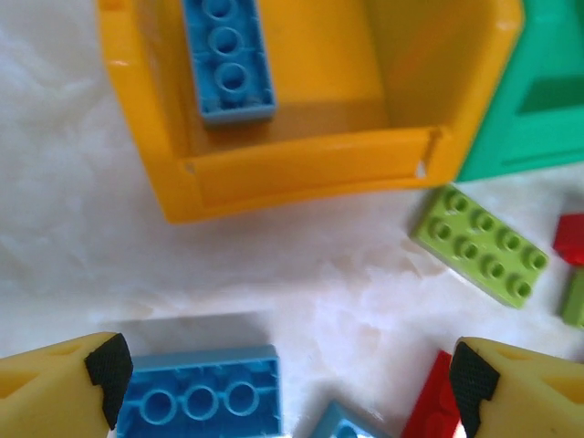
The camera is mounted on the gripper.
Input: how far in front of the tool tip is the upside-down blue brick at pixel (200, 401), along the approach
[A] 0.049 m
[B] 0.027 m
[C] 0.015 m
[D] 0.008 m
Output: B
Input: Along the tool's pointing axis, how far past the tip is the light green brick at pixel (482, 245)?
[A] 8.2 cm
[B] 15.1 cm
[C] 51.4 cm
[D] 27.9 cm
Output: A
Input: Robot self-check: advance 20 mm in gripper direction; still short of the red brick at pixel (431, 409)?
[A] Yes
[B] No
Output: A
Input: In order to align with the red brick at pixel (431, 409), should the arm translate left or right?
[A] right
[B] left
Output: A
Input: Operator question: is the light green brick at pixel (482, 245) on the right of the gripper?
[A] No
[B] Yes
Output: B
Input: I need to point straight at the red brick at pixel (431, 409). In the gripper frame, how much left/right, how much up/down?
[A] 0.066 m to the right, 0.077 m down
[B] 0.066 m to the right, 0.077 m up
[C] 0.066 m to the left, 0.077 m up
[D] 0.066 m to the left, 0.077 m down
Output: A
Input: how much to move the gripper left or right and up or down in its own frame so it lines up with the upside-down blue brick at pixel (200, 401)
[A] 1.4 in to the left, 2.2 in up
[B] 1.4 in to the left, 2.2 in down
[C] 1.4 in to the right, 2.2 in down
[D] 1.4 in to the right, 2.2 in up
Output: B
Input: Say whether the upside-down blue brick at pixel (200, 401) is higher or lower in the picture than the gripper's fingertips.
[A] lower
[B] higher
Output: A
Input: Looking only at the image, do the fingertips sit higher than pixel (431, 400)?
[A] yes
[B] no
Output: A
